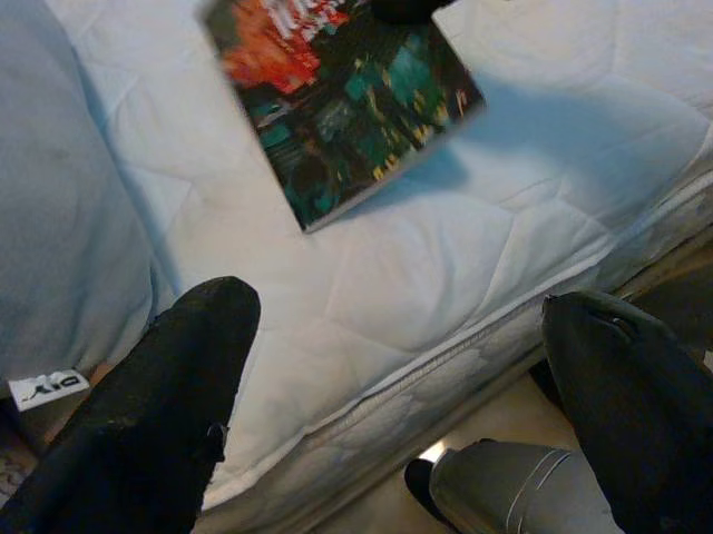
Prompt: Where along the depth axis is the spot at pixel (618, 513), counting from the camera, in cm?
Response: 7.2 cm

Prompt: Find the distance between the spot at pixel (633, 448) and the spot at pixel (273, 17). Give it in cm.
Response: 32.8 cm

Prompt: Please give distance of the spot at pixel (618, 513) from the spot at pixel (345, 436). Give it in cm.
Response: 30.2 cm

Prompt: What is the true 3D distance from the spot at pixel (632, 345) to the spot at pixel (240, 122), in cm?
Response: 33.6 cm

Prompt: Out of the spot at pixel (359, 239) and the spot at pixel (632, 345), which one is the farther away?
Response: the spot at pixel (359, 239)

Prompt: If you measured from the camera, would the spot at pixel (633, 448) or the spot at pixel (240, 122) be closer?
Response: the spot at pixel (633, 448)

Prompt: Check whether the distance from the camera to the spot at pixel (345, 436) is below 90 cm.
Response: yes

